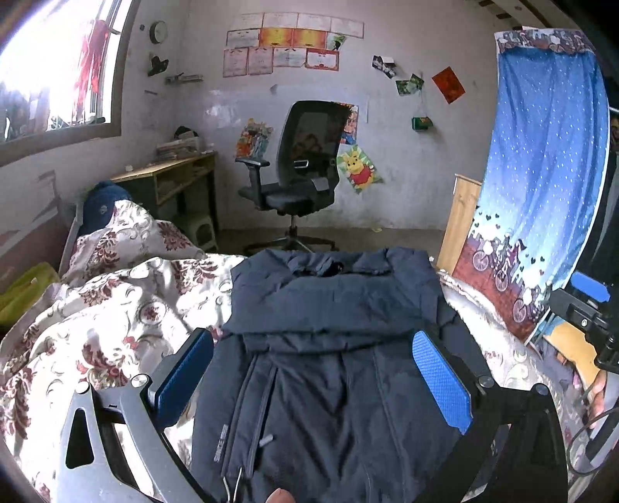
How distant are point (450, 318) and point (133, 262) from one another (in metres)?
0.826

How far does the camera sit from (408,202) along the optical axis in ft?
6.892

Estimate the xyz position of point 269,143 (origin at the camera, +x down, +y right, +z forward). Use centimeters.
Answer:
(-92.8, -32.3, 170.8)

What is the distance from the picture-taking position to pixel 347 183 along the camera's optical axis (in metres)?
1.953

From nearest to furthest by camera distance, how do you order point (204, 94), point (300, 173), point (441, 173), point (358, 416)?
point (358, 416) → point (300, 173) → point (204, 94) → point (441, 173)

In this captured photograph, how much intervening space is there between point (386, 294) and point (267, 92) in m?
1.793

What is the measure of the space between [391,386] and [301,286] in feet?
0.809

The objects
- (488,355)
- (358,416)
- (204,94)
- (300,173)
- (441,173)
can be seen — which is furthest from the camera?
(441,173)

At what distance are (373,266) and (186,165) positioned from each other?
1166 millimetres

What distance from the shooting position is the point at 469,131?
5.789 ft

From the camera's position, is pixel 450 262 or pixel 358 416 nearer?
pixel 358 416

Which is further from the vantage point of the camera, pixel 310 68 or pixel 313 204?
pixel 310 68

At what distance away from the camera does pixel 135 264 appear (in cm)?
54.9

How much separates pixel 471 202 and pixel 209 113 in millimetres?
2001

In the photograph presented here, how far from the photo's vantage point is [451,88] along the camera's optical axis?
1.535 metres

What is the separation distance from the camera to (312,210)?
4.055ft

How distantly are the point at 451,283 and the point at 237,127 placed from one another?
1.793m

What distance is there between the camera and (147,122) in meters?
1.071

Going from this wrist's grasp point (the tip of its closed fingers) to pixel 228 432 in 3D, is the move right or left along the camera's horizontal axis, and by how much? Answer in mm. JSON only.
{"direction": "left", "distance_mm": 100}

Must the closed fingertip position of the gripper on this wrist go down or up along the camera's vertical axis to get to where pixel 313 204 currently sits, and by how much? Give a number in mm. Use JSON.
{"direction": "up", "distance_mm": 320}

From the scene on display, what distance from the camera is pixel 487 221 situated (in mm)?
909

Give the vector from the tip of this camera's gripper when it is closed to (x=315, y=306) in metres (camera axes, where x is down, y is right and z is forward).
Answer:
(0.045, 0.010, 0.274)

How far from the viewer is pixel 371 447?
0.238 m

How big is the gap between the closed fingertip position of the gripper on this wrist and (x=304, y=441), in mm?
213

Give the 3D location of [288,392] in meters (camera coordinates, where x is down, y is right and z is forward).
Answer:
(0.184, -0.031, 0.291)

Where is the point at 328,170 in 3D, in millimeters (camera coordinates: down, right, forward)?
(-482, 95, 1201)
